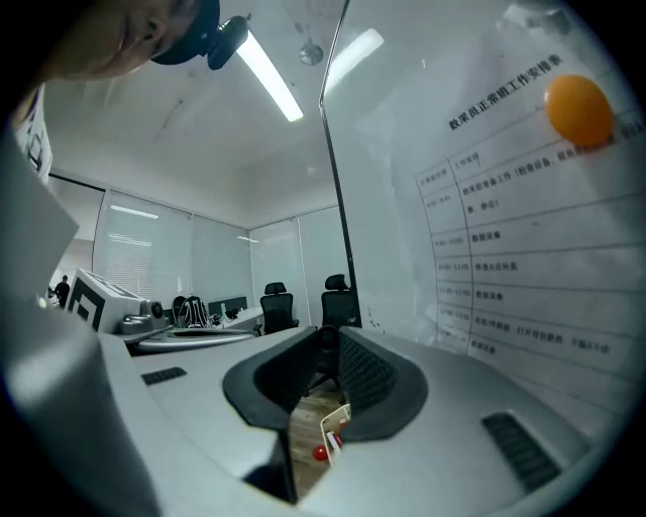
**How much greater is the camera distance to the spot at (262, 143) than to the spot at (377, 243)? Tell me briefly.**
Close to 2.07 meters.

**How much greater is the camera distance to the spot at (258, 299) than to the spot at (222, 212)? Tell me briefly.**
Close to 0.44 meters.

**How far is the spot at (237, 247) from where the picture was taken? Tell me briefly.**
Somewhere near 2.64 meters.

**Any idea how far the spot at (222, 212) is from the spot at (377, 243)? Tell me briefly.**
Around 2.99 meters.

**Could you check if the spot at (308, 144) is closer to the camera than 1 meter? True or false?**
false

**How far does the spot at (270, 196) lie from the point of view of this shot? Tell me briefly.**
Roughly 2.79 meters.

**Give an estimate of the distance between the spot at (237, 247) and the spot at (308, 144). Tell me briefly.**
The distance is about 2.35 meters.

